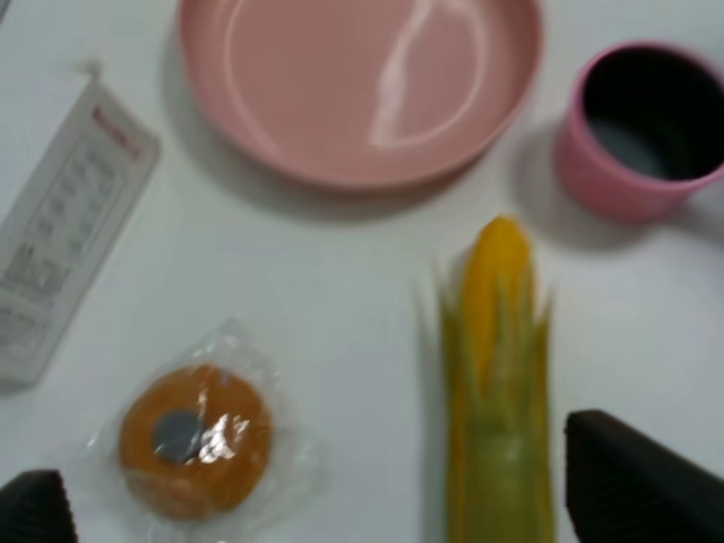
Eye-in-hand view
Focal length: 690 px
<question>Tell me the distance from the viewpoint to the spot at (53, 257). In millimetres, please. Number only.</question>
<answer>360</answer>
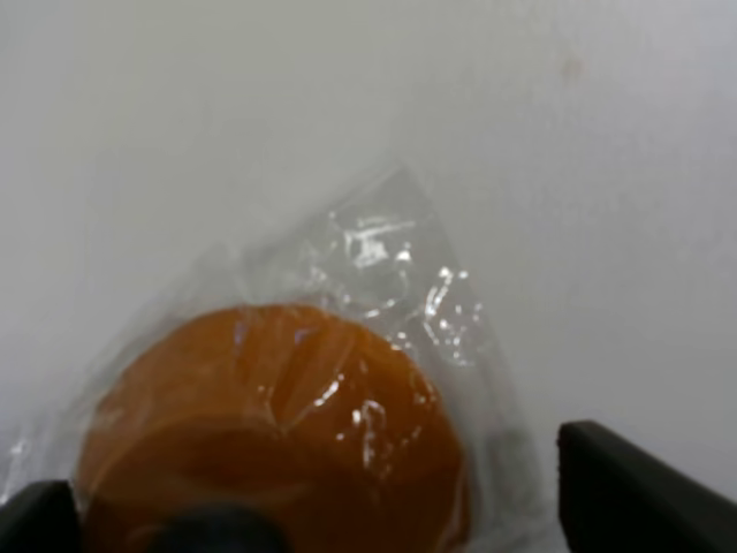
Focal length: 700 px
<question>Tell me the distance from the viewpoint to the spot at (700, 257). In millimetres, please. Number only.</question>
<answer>132</answer>
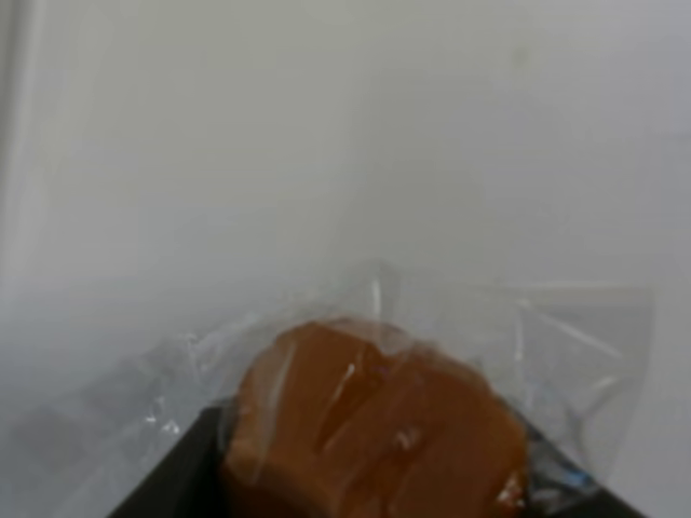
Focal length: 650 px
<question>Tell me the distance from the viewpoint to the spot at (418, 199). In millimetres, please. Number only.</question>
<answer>174</answer>
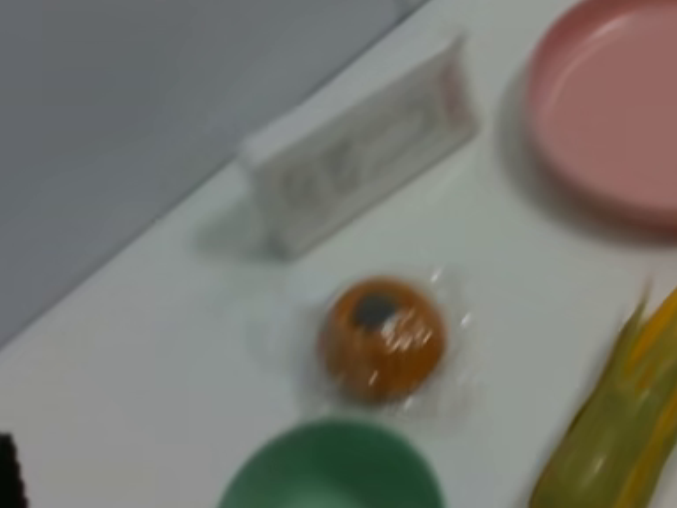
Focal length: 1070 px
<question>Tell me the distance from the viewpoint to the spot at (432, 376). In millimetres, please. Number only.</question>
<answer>611</answer>
